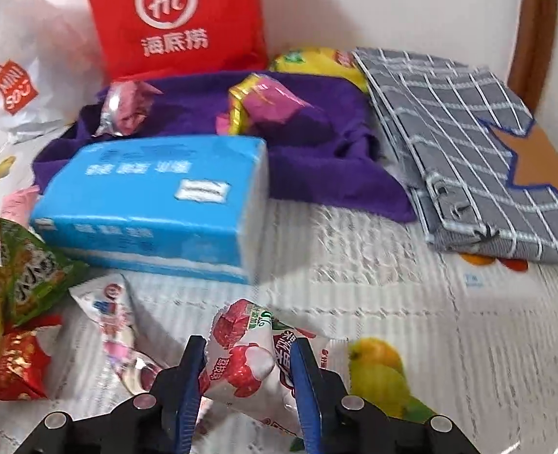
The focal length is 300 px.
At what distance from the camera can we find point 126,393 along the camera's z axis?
131mm

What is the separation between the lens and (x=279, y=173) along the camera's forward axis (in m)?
0.221

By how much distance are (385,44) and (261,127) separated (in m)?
0.334

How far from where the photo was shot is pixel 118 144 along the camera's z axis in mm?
195

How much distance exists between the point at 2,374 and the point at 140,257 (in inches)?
4.74

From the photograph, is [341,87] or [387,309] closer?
[387,309]

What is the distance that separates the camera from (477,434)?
11.2 centimetres

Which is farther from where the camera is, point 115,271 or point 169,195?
point 115,271

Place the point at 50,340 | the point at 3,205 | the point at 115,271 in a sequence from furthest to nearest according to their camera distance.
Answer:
the point at 3,205 → the point at 115,271 → the point at 50,340

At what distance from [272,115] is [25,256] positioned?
218mm

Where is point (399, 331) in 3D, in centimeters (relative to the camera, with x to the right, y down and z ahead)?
(7.3, 6.0, 16.1)

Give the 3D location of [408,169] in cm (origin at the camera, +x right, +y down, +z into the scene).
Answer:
(11.0, -5.1, 23.7)

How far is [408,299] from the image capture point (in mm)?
176

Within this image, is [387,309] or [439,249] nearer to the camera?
[387,309]

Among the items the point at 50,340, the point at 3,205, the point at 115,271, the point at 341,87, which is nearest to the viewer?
the point at 50,340

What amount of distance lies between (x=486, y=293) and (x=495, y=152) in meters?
0.191

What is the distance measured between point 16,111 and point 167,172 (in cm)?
43.2

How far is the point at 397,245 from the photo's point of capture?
207 mm

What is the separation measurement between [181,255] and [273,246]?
2.61 inches

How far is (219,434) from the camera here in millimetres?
119

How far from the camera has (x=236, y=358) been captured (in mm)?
96

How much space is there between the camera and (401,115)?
244mm

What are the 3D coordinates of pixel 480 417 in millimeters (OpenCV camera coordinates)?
(123, 103, 119)
